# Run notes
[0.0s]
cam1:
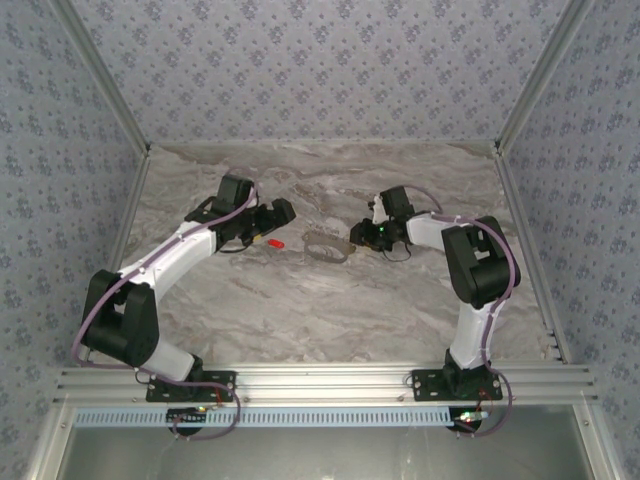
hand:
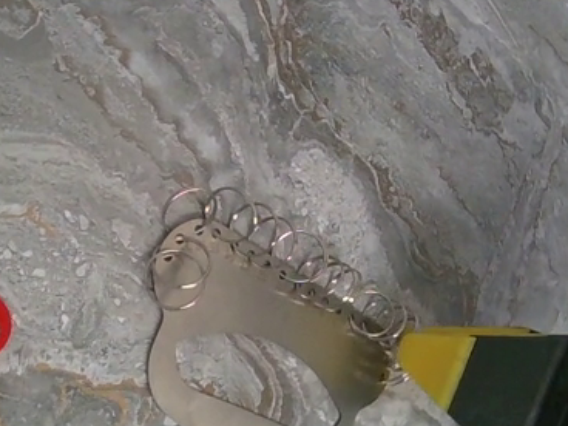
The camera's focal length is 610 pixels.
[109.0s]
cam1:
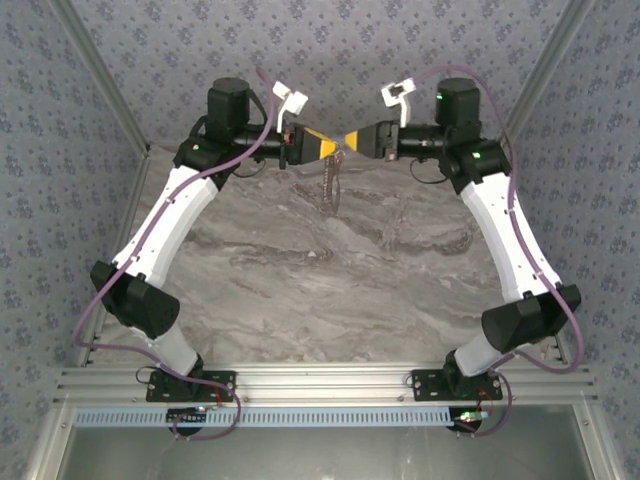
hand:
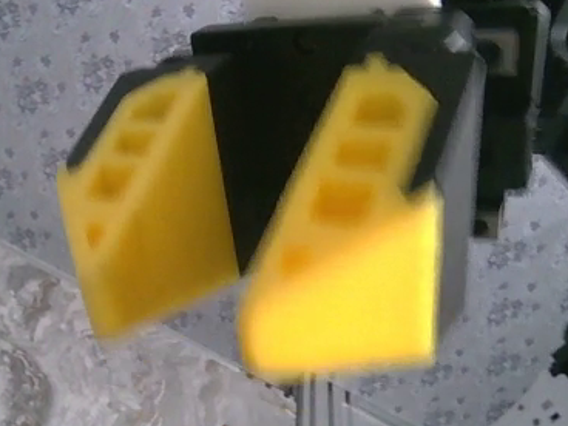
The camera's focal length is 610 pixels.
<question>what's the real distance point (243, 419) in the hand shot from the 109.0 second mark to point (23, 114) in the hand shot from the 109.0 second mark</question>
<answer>About 447 mm</answer>
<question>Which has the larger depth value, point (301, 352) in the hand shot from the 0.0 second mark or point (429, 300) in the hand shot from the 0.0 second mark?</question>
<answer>Point (429, 300) in the hand shot from the 0.0 second mark</answer>
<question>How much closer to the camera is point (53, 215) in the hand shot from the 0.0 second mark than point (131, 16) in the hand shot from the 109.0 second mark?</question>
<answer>442 mm</answer>
